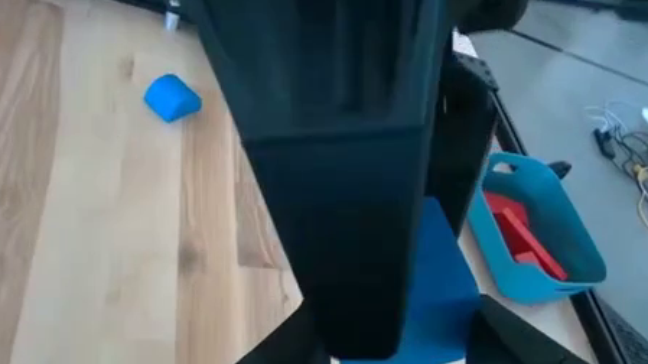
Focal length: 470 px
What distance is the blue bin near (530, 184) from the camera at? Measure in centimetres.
approx. 55.1 centimetres
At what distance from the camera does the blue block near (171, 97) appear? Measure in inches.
approx. 15.5 inches
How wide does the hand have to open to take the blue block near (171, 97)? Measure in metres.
approx. 0.037 metres
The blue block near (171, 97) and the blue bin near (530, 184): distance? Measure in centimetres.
approx. 40.3 centimetres
